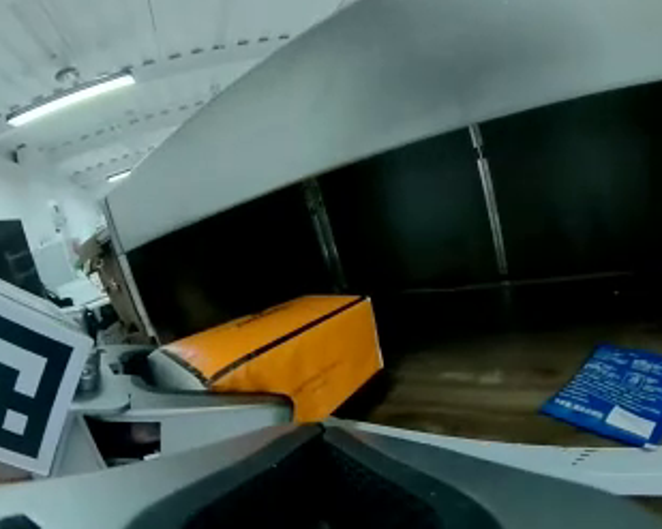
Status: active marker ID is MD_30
Which would the camera see as farther away: the spot at pixel (440,82) or the spot at pixel (223,395)? -> the spot at pixel (223,395)
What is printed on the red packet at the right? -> The packet at the right is blue, not red, and it has pale text and a white patch on it.
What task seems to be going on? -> Handling packaged items, perhaps at a shelf
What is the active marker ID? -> The active marker ID is MD_30.
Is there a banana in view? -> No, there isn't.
